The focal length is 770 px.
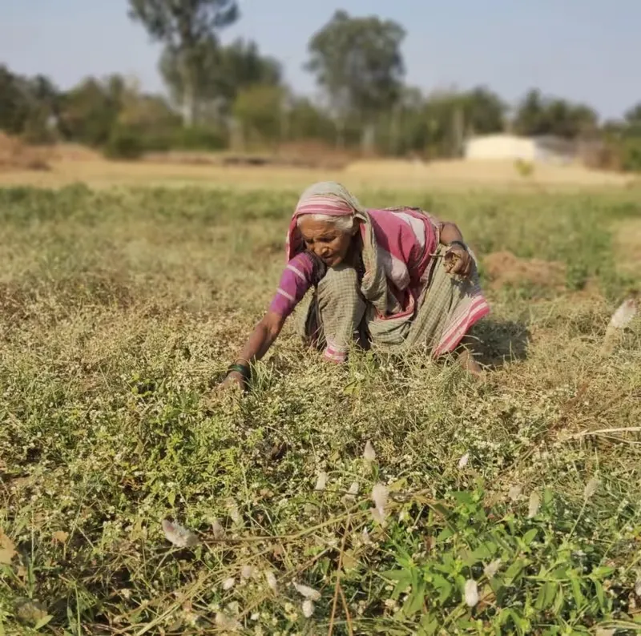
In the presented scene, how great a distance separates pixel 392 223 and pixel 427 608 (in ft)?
5.59

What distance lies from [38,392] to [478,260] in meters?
4.11

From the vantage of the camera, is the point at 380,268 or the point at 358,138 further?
the point at 358,138

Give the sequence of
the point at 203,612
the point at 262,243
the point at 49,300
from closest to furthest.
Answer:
the point at 203,612, the point at 49,300, the point at 262,243

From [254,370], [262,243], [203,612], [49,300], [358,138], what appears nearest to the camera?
[203,612]

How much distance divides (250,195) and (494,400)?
8690mm

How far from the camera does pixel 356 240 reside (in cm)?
315

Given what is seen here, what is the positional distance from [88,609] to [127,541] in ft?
0.70

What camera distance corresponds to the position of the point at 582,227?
321 inches

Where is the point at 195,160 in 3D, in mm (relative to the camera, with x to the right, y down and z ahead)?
(-5517, -6972, 33969)

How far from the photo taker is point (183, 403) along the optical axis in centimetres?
258

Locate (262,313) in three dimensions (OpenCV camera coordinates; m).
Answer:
(-0.30, -0.02, 4.02)

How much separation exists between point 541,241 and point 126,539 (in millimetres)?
5685

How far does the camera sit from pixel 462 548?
194 cm

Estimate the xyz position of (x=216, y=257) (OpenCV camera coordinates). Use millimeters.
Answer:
(-813, -474, 6012)

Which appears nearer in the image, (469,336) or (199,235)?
(469,336)

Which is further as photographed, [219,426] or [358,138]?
[358,138]

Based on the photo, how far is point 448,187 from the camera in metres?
19.8

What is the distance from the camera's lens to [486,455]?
2.49 m

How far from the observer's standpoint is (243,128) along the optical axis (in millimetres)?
46250

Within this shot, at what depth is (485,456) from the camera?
100 inches

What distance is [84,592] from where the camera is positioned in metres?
2.07

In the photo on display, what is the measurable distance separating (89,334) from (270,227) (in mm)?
4715
